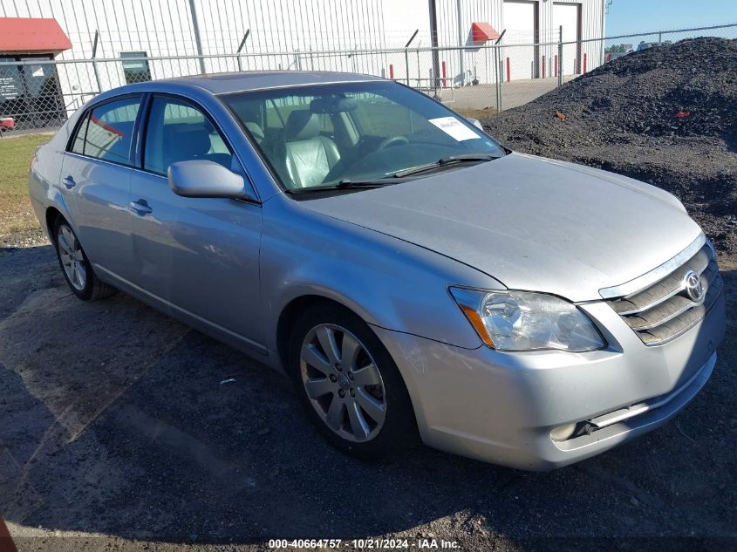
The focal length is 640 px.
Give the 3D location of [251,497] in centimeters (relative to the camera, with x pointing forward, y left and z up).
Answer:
(273, 50, -95)

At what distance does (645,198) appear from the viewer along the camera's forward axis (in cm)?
316

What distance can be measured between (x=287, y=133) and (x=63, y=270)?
115 inches

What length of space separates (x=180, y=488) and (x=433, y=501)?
1112mm

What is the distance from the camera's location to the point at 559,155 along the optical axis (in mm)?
8898

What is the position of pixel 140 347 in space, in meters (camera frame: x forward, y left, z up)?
(4.30, 1.53, -0.48)

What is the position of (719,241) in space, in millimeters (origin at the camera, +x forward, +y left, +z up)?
(5328, -2926, 291)

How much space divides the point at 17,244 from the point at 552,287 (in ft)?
22.0

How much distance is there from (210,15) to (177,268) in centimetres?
2132

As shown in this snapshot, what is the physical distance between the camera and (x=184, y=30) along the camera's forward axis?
2186 cm

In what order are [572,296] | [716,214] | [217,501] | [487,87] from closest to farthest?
[572,296]
[217,501]
[716,214]
[487,87]

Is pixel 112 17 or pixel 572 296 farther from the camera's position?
pixel 112 17

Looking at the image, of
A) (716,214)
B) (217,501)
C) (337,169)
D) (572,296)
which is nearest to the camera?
(572,296)

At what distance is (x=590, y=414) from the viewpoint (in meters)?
2.27

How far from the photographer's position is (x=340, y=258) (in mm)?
2627

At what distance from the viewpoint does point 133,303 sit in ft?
16.9

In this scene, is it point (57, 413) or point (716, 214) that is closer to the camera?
point (57, 413)

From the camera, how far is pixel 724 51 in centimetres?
1291

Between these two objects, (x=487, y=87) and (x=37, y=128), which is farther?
(x=487, y=87)

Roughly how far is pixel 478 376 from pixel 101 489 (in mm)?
1805

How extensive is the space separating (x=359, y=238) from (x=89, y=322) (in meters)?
3.05

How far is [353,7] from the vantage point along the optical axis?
26.9 m

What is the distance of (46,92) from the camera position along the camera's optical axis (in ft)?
60.2
